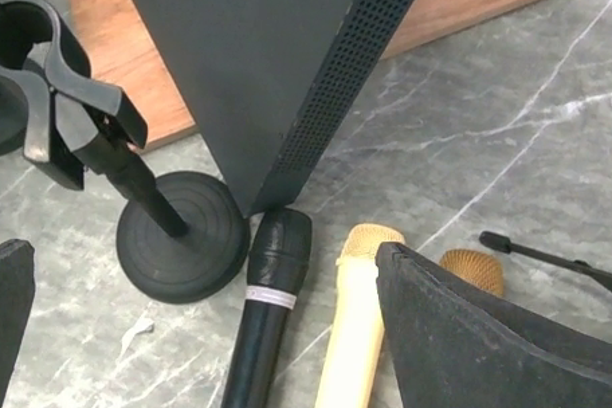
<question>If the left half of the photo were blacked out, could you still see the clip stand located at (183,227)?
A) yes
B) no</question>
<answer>B) no</answer>
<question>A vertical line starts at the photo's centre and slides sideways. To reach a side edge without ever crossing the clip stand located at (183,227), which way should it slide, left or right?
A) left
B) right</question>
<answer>B) right</answer>
